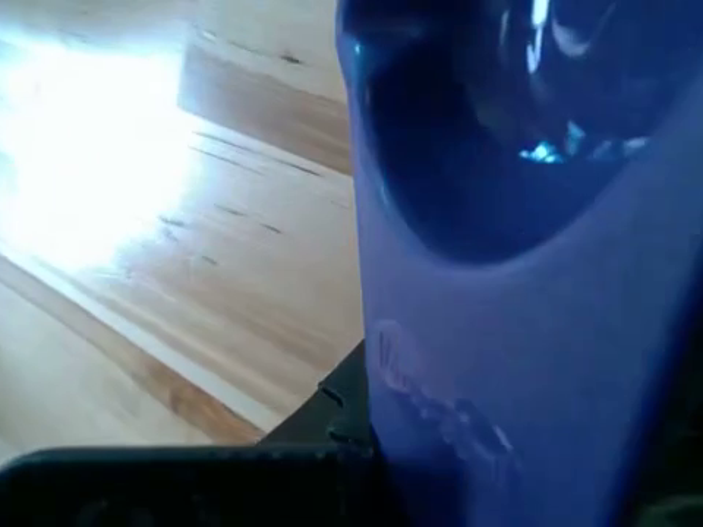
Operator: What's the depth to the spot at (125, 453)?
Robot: Approximately 35 millimeters
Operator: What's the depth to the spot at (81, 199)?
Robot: Approximately 189 millimeters
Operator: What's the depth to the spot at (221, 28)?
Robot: Approximately 149 millimeters
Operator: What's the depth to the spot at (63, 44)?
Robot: Approximately 184 millimeters
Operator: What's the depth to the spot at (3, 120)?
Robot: Approximately 207 millimeters
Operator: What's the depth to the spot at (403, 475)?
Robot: Approximately 65 millimeters
